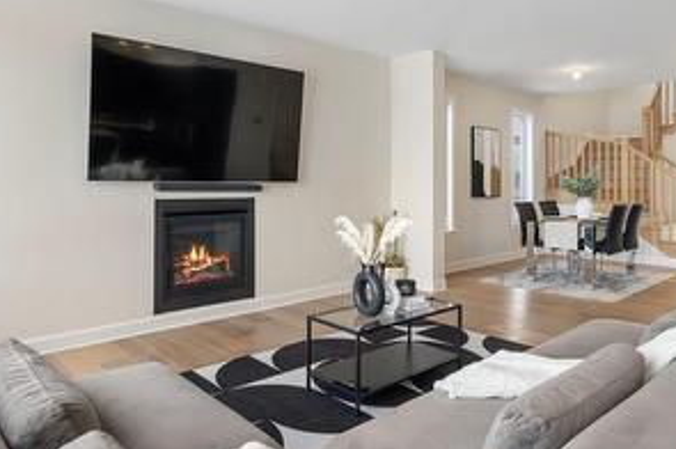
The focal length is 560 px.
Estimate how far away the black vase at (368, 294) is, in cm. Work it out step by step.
Opposite edges: (368, 265), (368, 317)
Physical size ≈ 28.3 cm
Size in pixels = 317 − 265 = 52 px
Depth = focal length × physical size ÷ size in pixels = 560 × 28.3 ÷ 52 = 304.8 cm
